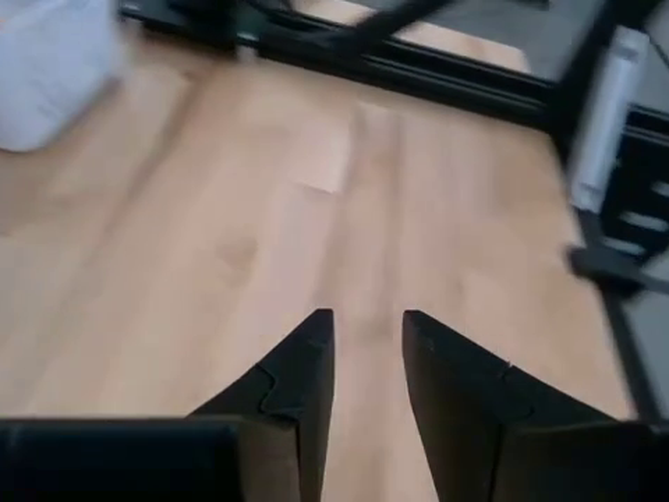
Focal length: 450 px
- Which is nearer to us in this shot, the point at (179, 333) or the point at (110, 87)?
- The point at (179, 333).
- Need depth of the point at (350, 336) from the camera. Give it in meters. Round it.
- Around 0.26 meters.
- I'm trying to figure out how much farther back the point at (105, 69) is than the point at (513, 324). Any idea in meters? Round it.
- Around 0.06 meters.
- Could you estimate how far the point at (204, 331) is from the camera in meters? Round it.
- Around 0.25 meters.
